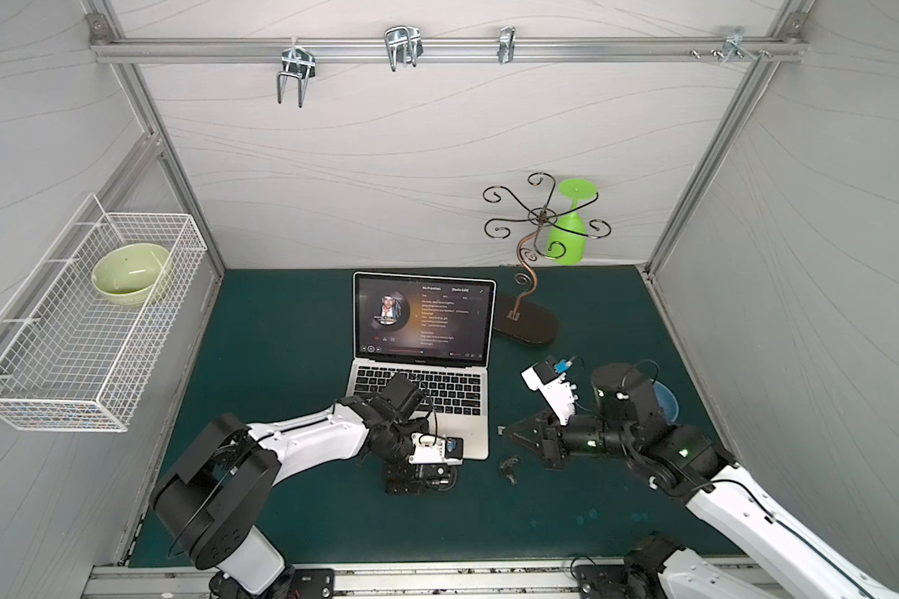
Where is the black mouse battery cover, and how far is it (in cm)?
(507, 465), 89.5 cm
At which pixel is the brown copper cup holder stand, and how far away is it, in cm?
(537, 225), 88.4 cm
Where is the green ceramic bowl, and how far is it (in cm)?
(126, 274), 74.9 cm
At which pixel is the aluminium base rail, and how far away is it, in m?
(531, 594), 0.766 m
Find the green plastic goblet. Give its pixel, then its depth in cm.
(569, 232), 85.8 cm
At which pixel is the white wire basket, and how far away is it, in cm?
(117, 285), 72.0 cm
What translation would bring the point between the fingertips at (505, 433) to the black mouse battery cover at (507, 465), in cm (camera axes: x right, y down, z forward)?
3.7, 11.1, 18.1
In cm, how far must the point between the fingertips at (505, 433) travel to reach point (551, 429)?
11.0
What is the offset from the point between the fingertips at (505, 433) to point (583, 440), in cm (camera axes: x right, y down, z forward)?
9.0, -1.6, -9.4
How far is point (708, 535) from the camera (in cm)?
51.0
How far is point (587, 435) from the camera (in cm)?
61.8
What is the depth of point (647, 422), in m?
0.56
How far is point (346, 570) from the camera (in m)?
0.78
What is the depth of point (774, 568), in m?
0.46
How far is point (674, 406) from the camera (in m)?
0.94
